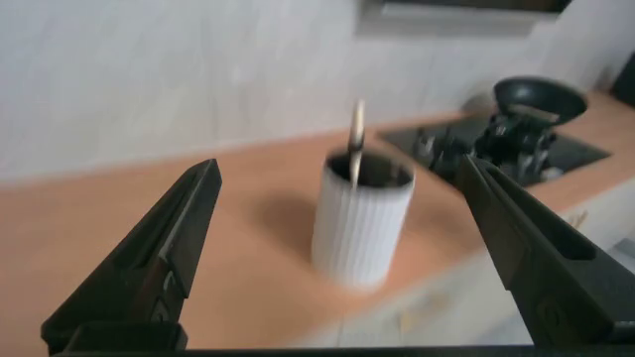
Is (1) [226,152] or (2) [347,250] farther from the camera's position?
(1) [226,152]

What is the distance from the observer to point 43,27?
58.8cm

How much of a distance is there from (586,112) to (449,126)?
2.500ft

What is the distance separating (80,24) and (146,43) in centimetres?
11.4

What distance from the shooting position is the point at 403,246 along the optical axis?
0.639m

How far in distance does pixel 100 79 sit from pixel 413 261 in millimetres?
743

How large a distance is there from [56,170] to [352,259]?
710mm

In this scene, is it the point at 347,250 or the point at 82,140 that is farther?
the point at 82,140

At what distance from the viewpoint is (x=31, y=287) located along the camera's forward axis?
0.459 meters

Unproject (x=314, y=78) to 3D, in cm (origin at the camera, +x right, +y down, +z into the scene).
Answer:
(-0.6, -30.3, 93.0)

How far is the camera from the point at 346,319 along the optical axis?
0.494m

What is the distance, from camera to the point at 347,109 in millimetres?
1058

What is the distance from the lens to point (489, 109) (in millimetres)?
1411

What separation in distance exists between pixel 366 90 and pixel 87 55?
29.55 inches

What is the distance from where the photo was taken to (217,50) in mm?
760

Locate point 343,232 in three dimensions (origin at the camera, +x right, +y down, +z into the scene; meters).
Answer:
(0.041, 0.073, 0.479)

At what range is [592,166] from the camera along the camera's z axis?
1015 millimetres

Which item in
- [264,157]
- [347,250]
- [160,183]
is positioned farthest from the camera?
[264,157]

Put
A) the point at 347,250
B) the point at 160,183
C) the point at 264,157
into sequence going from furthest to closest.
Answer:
the point at 264,157 > the point at 160,183 > the point at 347,250

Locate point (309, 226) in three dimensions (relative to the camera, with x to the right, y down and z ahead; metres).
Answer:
(-0.014, 0.086, 0.643)

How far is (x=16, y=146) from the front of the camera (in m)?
0.671

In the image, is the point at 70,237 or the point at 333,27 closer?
the point at 70,237

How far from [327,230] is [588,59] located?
1.959m
